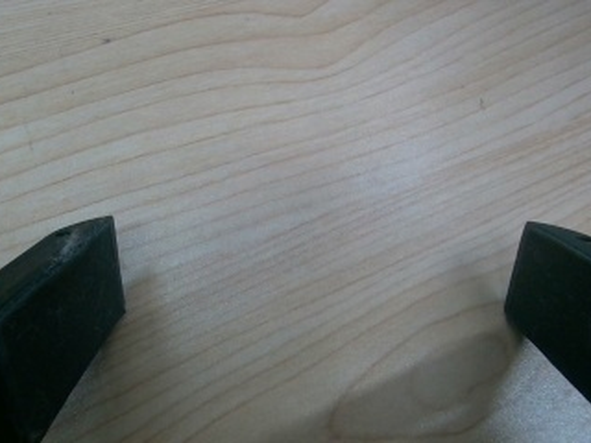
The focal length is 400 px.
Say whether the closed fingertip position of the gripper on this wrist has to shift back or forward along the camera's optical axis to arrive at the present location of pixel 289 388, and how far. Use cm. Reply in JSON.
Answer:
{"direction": "back", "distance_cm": 2.4}

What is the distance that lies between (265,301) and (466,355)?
0.160 ft

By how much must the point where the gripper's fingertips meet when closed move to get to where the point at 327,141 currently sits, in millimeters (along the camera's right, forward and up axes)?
(5, 5, 31)

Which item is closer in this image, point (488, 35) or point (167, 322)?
point (167, 322)

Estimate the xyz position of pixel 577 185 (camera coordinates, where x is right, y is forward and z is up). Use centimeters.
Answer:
(7.9, 11.6, 1.0)

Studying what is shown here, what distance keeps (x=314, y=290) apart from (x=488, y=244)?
0.156ft

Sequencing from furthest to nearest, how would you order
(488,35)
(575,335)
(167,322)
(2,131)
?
(488,35), (2,131), (167,322), (575,335)

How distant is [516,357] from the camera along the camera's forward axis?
0.10 meters

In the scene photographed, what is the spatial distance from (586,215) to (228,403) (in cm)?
10.6

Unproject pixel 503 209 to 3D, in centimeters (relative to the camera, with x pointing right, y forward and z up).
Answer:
(5.7, 11.2, 0.3)

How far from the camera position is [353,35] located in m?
0.14

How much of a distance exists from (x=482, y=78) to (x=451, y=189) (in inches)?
1.75

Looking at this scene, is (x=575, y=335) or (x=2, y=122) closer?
(x=575, y=335)

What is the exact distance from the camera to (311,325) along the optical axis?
9.6 centimetres

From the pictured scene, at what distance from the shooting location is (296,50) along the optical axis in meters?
0.13

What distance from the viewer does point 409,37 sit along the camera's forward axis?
0.14m

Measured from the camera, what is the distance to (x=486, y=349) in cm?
9.6

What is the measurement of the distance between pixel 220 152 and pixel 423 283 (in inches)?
2.59

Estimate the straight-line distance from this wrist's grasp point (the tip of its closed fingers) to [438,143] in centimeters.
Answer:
4.9

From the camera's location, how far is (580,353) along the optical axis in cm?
6.9

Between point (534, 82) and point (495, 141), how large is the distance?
0.097 feet

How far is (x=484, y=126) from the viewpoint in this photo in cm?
12.3

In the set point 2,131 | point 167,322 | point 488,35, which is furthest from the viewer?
point 488,35

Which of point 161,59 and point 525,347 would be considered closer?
point 525,347

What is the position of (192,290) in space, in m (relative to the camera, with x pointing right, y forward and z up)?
(-0.025, 0.098, -0.017)

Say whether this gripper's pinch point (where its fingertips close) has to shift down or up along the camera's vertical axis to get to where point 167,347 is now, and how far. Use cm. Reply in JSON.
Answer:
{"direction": "down", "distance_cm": 2.2}

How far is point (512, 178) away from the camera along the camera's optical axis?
116mm
